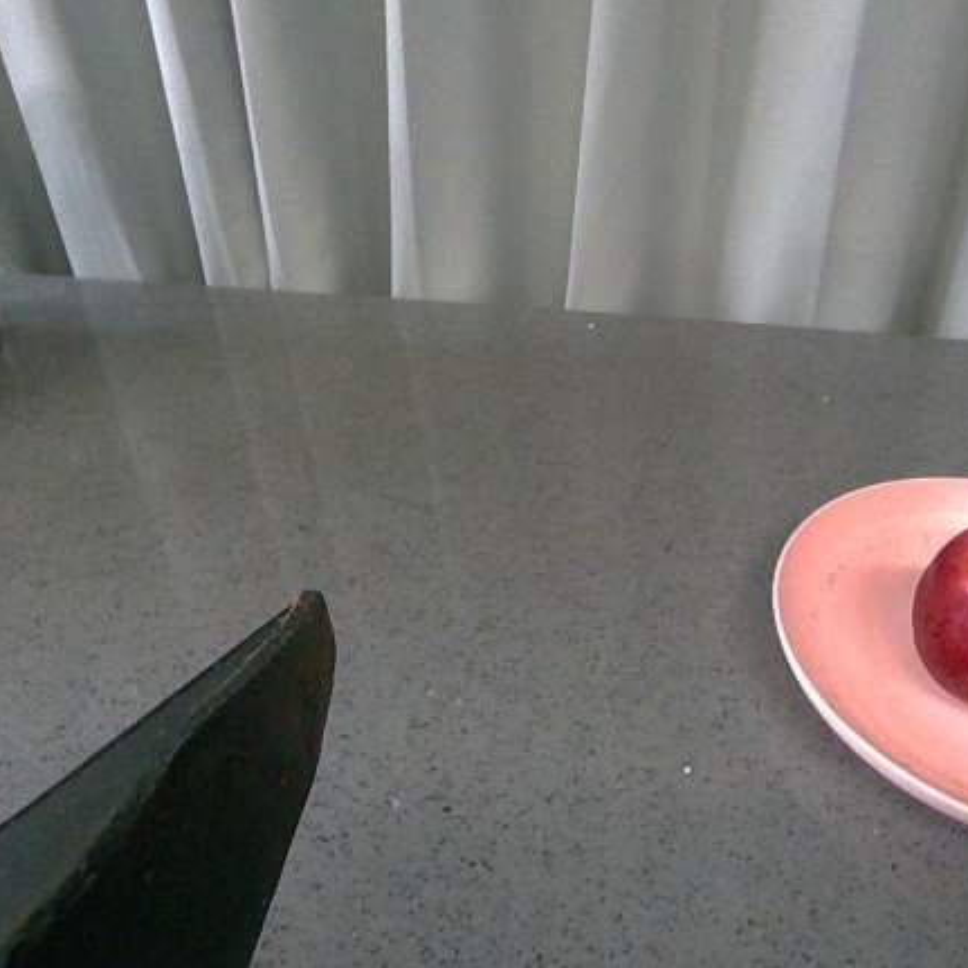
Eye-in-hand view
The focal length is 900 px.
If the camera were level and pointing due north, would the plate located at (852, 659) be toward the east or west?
east
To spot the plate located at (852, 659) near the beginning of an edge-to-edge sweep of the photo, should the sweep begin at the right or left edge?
right
